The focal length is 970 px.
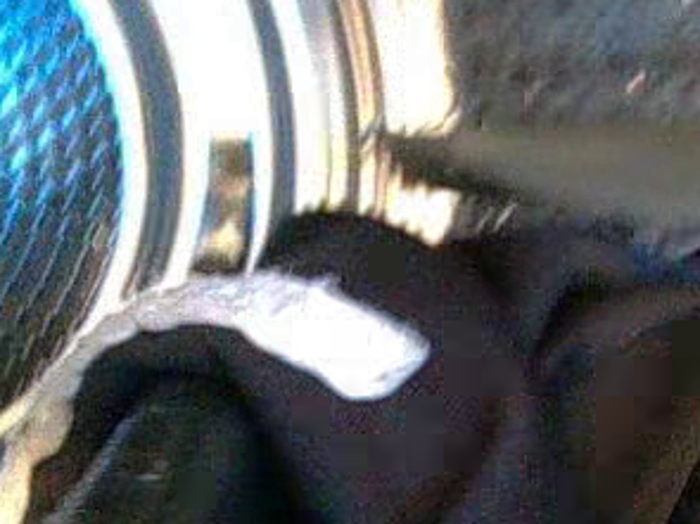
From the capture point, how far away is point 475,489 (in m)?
0.077

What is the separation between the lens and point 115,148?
49.1cm

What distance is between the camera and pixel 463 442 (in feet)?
0.262

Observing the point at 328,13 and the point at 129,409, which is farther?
the point at 328,13

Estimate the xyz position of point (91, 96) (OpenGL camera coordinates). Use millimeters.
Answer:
(-121, 79, -484)

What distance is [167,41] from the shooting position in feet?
1.603

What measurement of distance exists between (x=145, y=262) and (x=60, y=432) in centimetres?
43.2

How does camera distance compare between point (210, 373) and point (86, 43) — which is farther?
point (86, 43)

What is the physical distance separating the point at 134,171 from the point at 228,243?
2.26 inches

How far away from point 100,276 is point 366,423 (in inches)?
17.33

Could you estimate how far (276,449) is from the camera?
7.6 cm

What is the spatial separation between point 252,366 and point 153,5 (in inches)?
17.14

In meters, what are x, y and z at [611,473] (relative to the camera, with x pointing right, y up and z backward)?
(0.024, -0.020, -0.087)

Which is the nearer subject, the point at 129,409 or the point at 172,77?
the point at 129,409

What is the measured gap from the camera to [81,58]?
1.573 feet

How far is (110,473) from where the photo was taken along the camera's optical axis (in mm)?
71

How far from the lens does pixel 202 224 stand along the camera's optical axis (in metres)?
0.506
